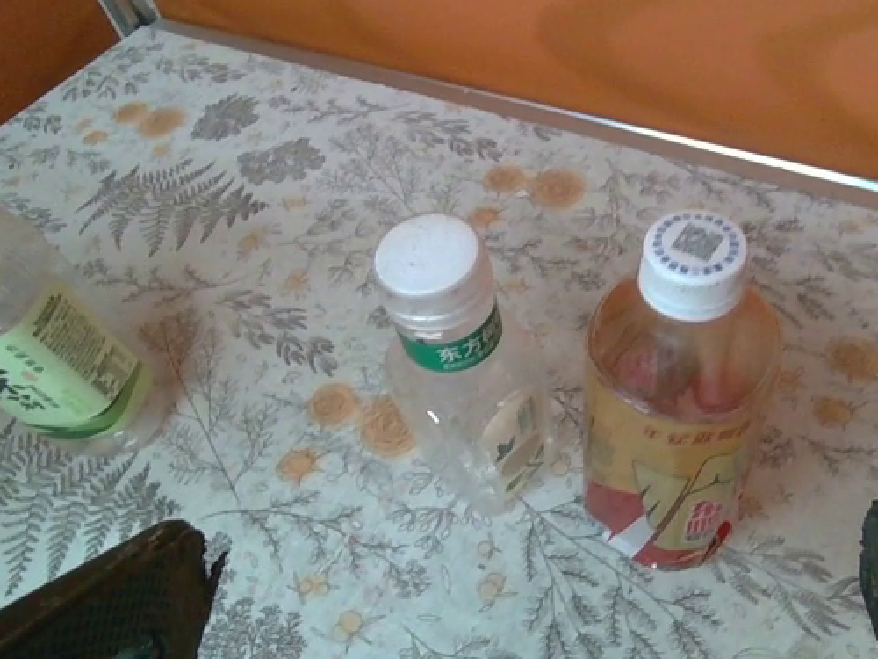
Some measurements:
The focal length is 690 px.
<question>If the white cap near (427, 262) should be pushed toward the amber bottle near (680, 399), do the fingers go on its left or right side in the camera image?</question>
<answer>left</answer>
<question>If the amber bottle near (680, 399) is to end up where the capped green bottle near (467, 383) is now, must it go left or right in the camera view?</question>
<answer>left</answer>
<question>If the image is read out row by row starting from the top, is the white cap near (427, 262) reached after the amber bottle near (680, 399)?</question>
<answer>no</answer>
